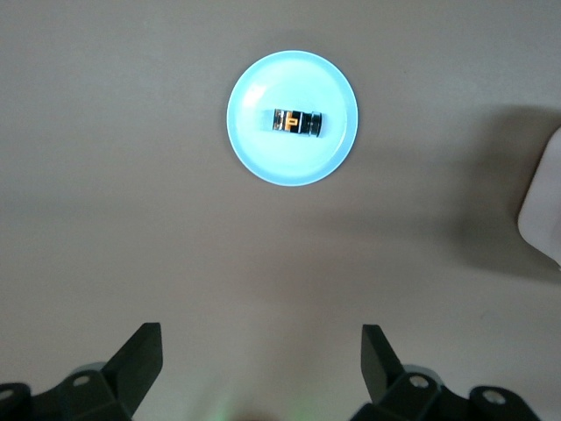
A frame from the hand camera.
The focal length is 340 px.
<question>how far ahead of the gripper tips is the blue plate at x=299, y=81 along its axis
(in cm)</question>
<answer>around 33.2 cm</answer>
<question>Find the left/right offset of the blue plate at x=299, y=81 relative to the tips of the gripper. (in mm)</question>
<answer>32 mm right</answer>
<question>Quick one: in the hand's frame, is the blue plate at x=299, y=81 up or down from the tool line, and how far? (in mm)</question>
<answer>221 mm up</answer>
